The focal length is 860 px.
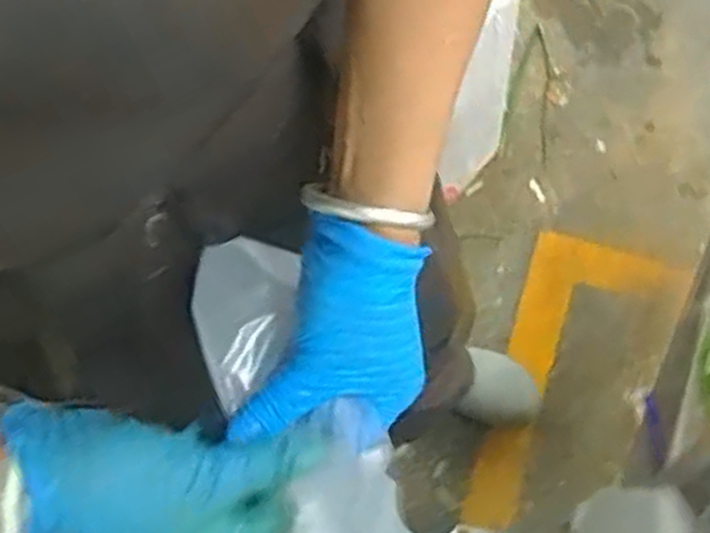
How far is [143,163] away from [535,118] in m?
1.313

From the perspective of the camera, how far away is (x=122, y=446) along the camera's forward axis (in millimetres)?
388

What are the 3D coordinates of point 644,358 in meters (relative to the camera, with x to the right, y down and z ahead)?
(0.464, 0.148, 1.333)

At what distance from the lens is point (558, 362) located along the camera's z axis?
136.2 cm

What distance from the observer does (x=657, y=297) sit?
1367 millimetres

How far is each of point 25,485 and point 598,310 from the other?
1.152 m

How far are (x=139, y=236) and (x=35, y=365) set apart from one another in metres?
0.103

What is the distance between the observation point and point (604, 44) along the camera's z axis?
1.647 meters

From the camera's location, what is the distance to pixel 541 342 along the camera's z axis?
1.381m

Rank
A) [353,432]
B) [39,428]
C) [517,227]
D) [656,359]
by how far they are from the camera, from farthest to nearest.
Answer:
[517,227] → [656,359] → [353,432] → [39,428]

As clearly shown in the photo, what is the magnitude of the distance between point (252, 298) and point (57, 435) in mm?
115

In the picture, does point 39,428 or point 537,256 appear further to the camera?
point 537,256

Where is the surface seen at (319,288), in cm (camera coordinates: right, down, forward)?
(-1.6, 1.0, 41.2)

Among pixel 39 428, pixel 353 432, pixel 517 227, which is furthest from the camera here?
pixel 517 227

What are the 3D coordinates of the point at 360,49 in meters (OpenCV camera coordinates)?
(0.003, -0.099, 0.392)

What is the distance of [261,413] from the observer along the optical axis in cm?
42.5

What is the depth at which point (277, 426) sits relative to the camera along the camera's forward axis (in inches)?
16.73

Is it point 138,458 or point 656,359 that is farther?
point 656,359

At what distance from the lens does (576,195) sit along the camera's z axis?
4.856ft

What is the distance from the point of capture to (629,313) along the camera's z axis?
1368mm

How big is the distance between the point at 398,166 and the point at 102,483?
18.6cm

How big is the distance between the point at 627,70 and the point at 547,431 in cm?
73.4
